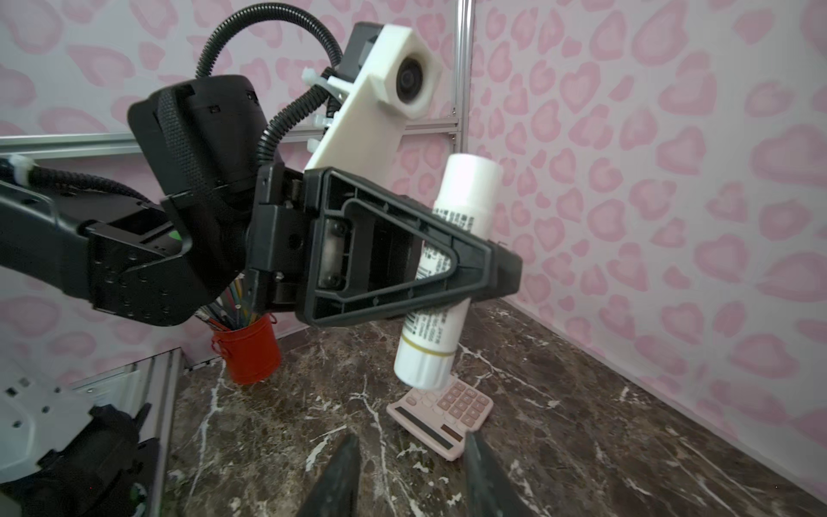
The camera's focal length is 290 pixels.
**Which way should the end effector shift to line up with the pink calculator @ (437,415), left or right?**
Pretty sure it's right.

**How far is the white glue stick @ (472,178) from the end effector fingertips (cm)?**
Around 8.5 centimeters, I'd say.

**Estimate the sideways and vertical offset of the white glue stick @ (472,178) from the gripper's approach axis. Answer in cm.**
Move the gripper 2.5 centimeters right and 6.3 centimeters up.

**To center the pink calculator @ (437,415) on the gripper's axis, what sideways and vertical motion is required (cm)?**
The sideways and vertical offset from the gripper's axis to the pink calculator @ (437,415) is 4.4 centimeters right and 31.1 centimeters down.

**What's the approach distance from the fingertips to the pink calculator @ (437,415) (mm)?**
Still 233 millimeters.

